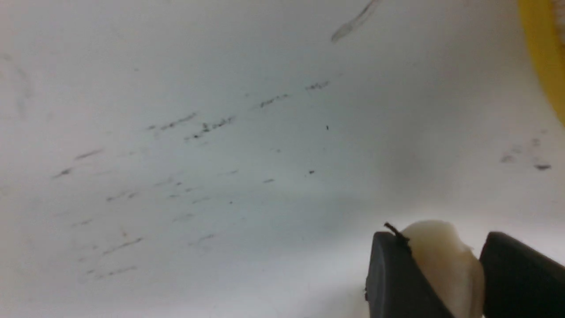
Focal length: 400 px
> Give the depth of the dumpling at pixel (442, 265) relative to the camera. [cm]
About 11.2 centimetres
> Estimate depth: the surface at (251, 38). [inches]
About 4.6 inches
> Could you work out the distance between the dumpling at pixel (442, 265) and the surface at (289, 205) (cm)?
About 4.9 centimetres
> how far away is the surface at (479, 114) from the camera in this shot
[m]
About 0.120 metres
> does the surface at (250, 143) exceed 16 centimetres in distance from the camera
No
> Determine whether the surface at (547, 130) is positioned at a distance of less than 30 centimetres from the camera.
Yes
